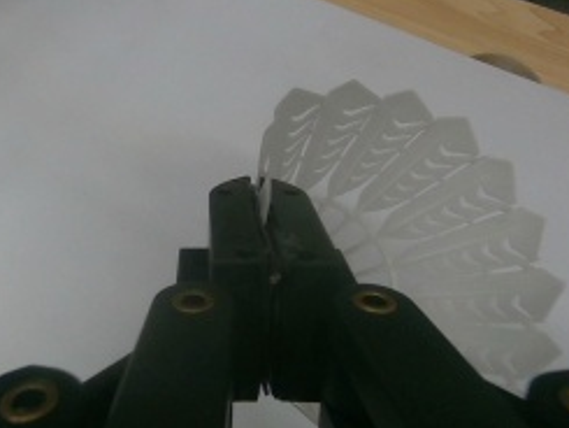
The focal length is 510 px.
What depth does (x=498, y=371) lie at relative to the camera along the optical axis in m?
0.16

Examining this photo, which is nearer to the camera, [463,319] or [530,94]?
[463,319]

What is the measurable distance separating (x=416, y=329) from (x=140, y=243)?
17.0 centimetres

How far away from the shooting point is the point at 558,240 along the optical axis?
9.85 inches

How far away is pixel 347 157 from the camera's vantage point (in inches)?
6.75

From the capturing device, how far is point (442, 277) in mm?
173

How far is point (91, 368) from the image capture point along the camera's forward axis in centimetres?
19.1

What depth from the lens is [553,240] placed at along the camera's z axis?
25.0cm

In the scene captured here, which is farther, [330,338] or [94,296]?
[94,296]

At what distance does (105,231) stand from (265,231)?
14.7cm

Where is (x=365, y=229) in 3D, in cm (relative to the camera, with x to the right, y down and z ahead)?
(2.6, 0.5, 17.6)

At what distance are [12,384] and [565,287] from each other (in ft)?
0.78

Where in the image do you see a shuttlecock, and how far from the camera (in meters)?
(421, 205), 0.173 meters

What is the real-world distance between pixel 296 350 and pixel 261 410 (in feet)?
0.41

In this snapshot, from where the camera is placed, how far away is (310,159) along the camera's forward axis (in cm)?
17.1

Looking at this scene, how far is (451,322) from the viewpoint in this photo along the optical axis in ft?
0.55

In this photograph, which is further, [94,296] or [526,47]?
[526,47]

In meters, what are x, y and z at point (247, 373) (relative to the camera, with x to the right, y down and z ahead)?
(-0.006, 0.026, 0.082)
